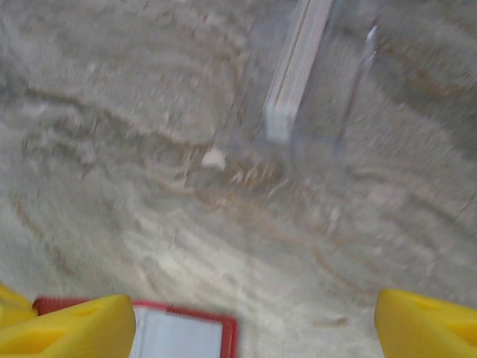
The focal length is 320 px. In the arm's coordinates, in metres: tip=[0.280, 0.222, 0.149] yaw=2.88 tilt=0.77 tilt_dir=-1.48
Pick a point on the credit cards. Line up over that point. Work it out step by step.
Credit cards: pixel (295, 68)
Where the gripper would land: (316, 286)
Gap right in the picture ~ 0.000 m
Gap up in the picture ~ 0.149 m
Picture right, in the arm's axes = (cos(yaw), sin(yaw)) = (cos(2.88), sin(2.88)) = (-0.966, 0.259)
Picture up, in the arm's axes = (-sin(yaw), cos(yaw)) = (-0.259, -0.966)
Move = gap right * picture right + gap up * picture up = 0.000 * (-0.966, 0.259) + 0.149 * (-0.259, -0.966) = (-0.039, -0.144) m
New position = tip + move = (0.280, 0.222) + (-0.039, -0.144) = (0.241, 0.078) m
Distance to move = sqrt((-0.039)**2 + (-0.144)**2) = 0.149 m
Lined up before moving (within 0.02 m)? 0.149 >= 0.02, so no
